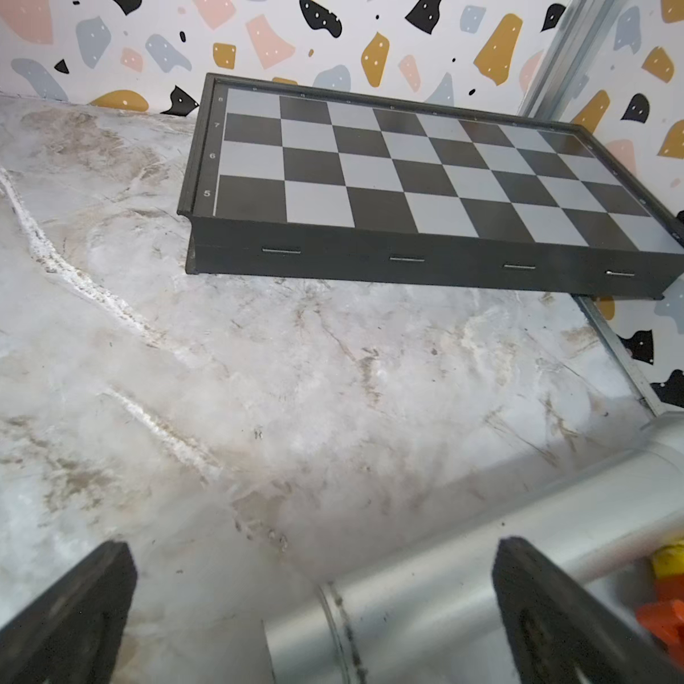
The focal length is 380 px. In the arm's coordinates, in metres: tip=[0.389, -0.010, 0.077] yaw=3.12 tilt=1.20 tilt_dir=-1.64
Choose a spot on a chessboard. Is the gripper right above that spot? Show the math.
Chessboard: pixel (347, 186)
Going straight down, the gripper lands at: (300, 595)
Gap right in the picture ≈ 0.021 m
Gap up in the picture ≈ 0.207 m
Picture right, in the arm's axes = (cos(yaw), sin(yaw)) = (cos(3.12), sin(3.12)) = (-1.000, 0.022)
Picture up, in the arm's axes = (-sin(yaw), cos(yaw)) = (-0.022, -1.000)
Move = gap right · picture right + gap up · picture up = 0.021 · (-1.000, 0.022) + 0.207 · (-0.022, -1.000) = (-0.026, -0.207) m
Target = tip + move = (0.389, -0.010) + (-0.026, -0.207) = (0.363, -0.217) m
Length of the move = √((-0.026)² + (-0.207)²) = 0.209 m
Lined up (within 0.02 m)? 0.209 ≥ 0.02, so no
